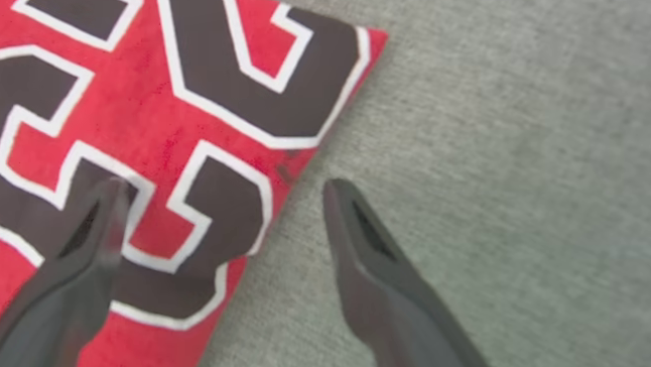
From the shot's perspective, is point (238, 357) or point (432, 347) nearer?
point (432, 347)

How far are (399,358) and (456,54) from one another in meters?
0.081

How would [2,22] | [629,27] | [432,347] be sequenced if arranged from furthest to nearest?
[629,27] → [2,22] → [432,347]

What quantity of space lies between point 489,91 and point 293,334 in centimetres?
8.1

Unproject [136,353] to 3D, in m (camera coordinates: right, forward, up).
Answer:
(-0.046, 0.116, -0.042)

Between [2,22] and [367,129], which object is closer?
[2,22]

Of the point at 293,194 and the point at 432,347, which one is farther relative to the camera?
the point at 293,194

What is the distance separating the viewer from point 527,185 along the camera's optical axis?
130 millimetres

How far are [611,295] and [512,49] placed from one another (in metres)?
0.062

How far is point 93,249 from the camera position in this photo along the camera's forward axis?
3.08 inches

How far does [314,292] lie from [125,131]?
67 millimetres

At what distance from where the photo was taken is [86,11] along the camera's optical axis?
0.348ft

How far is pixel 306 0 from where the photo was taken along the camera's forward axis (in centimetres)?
13.3

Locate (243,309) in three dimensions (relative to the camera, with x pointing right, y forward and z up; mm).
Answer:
(-24, 141, -36)

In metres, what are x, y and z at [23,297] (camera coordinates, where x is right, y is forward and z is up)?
(-0.045, 0.068, -0.018)

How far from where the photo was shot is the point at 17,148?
99 mm

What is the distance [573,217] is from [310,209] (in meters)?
0.062

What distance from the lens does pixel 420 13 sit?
0.131 m

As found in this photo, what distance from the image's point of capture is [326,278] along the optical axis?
0.447 ft

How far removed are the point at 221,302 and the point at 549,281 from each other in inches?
3.11

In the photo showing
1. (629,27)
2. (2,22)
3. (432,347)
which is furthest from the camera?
(629,27)

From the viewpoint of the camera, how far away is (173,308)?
0.369ft

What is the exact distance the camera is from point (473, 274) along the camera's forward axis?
13.2 centimetres
